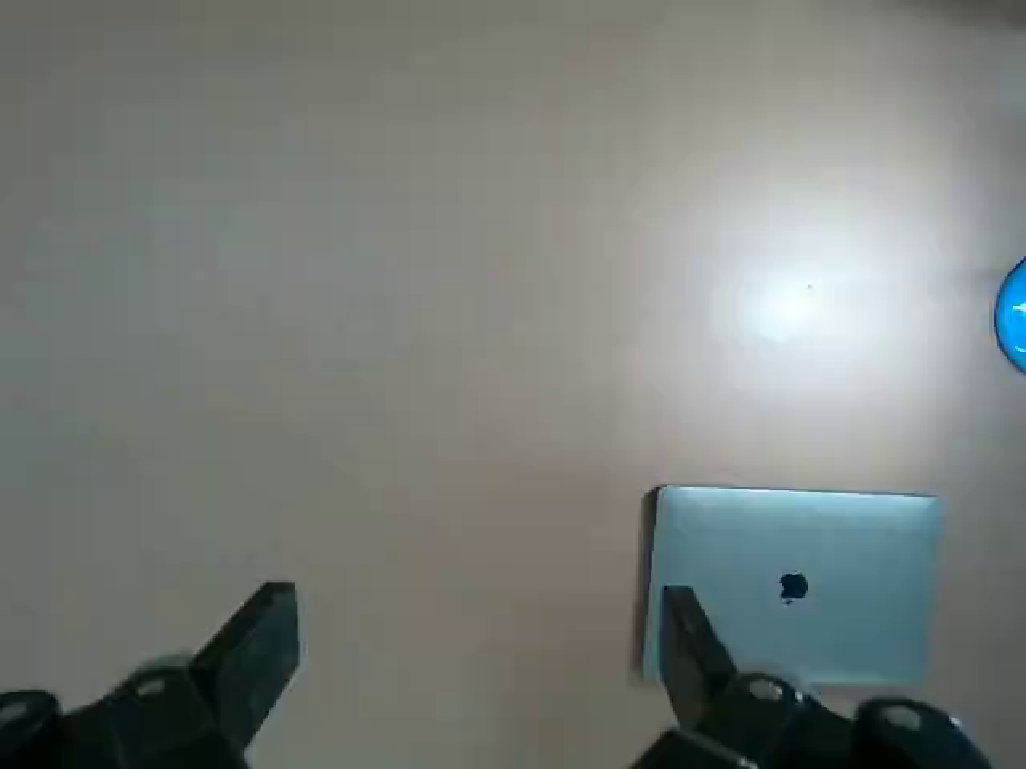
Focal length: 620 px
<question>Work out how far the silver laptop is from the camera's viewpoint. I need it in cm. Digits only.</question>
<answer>64.5</answer>
